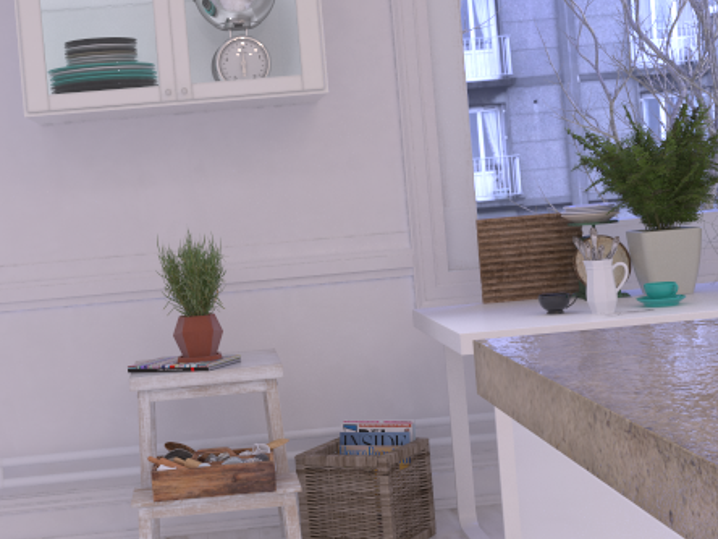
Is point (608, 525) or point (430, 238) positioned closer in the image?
point (608, 525)

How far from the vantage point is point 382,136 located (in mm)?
4293

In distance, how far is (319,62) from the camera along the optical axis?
387cm

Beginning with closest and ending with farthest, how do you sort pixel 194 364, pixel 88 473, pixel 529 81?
pixel 194 364, pixel 88 473, pixel 529 81

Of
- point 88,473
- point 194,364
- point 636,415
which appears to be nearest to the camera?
point 636,415

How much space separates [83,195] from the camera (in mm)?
4205

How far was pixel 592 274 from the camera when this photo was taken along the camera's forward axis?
3496 mm

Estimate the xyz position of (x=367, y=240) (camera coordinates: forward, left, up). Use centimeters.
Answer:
(430, -3, 9)

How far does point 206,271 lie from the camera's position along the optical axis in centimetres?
375

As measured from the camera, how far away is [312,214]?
14.1 feet

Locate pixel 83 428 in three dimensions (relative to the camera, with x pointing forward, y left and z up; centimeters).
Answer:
(424, 82, -47)

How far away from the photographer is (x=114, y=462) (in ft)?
14.0

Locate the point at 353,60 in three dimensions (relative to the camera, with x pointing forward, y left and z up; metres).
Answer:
(4.27, 0.02, 0.62)

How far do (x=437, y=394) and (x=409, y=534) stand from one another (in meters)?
0.57

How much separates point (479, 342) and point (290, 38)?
2.78 metres

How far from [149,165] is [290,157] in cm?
42

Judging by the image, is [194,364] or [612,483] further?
[194,364]

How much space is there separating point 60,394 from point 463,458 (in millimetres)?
1198

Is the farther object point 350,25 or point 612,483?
point 350,25

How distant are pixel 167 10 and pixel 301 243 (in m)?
0.84

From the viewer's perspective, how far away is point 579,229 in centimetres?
406

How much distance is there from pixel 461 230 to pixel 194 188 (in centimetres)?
82

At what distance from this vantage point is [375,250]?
430 cm
